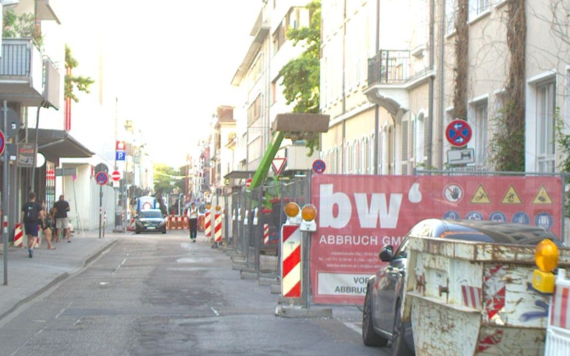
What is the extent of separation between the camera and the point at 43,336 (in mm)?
22022

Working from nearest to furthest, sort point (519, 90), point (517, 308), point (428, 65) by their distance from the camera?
point (517, 308)
point (519, 90)
point (428, 65)

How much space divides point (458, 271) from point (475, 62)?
1208 inches

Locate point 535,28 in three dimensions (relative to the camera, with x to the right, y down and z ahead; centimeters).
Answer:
(478, -284, 3703)

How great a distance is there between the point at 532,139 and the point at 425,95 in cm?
1663

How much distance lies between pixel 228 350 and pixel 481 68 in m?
25.7

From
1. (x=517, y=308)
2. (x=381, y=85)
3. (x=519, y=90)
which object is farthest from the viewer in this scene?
(x=381, y=85)

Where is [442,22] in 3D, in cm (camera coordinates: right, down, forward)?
(422, -415, 5190)

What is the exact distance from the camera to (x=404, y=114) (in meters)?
58.9

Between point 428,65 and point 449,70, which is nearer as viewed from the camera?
point 449,70

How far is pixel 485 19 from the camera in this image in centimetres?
4421

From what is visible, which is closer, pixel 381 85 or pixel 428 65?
pixel 428 65

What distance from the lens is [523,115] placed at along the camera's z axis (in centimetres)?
3714

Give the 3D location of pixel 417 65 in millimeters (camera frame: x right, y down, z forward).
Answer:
(3833, -3244, 56047)

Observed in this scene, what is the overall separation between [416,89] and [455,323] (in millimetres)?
39629

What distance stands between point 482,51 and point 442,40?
778 cm

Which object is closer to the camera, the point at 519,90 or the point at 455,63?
the point at 519,90

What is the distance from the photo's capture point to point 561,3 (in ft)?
117

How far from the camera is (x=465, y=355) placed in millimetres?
13799

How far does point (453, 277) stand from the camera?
14.2 metres

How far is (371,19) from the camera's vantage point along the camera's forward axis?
231 feet

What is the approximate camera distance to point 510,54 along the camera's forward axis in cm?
4091

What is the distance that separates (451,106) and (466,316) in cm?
3570
